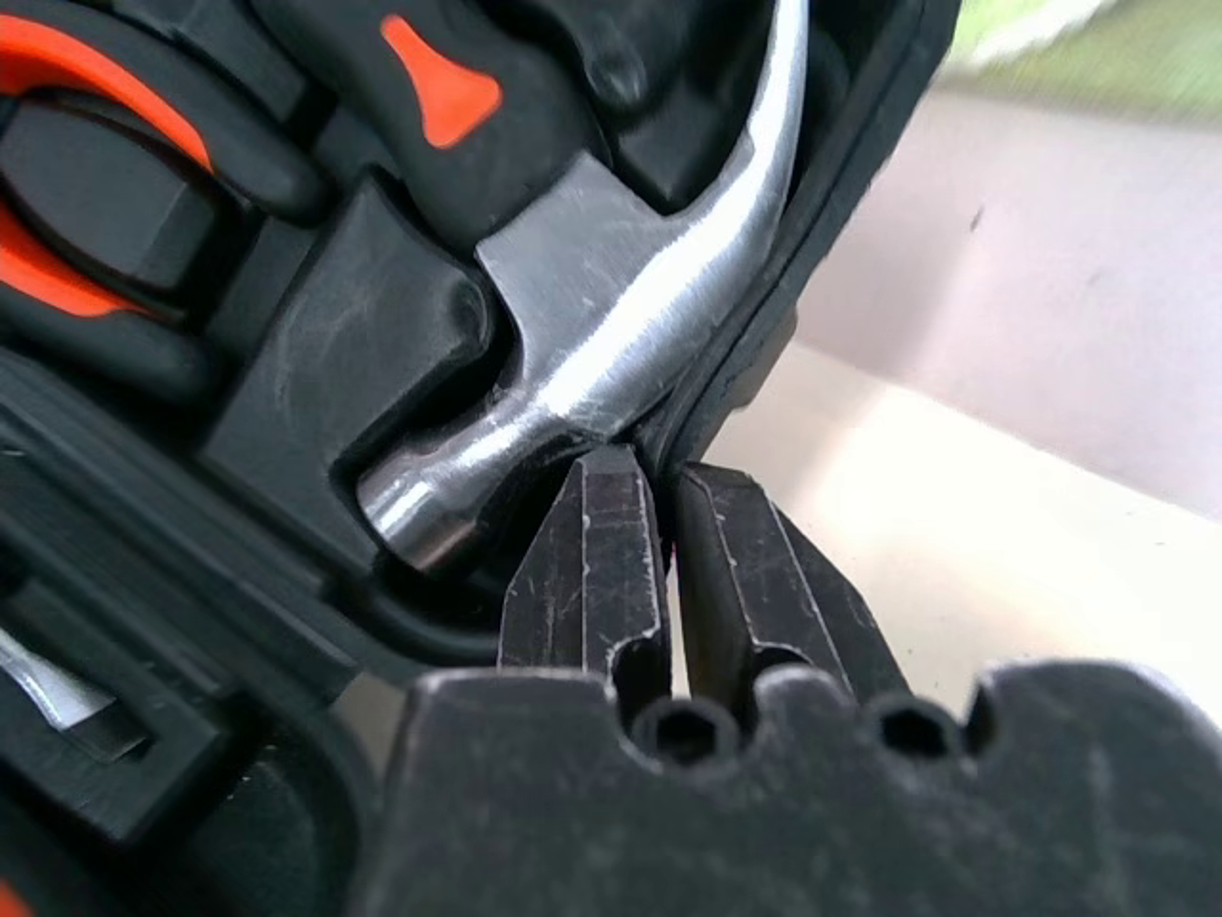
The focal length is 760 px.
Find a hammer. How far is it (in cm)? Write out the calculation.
Position in the image: (611, 344)
Edges: (534, 202), (684, 373)
Size in pixels = √((684 − 534)² + (373 − 202)²) = 227 px
Physical size ≈ 2.9 cm
Depth = focal length × physical size ÷ size in pixels = 760 × 2.9 ÷ 227 = 9.7 cm
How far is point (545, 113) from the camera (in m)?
0.092
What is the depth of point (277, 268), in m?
0.106
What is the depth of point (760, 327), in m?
0.096
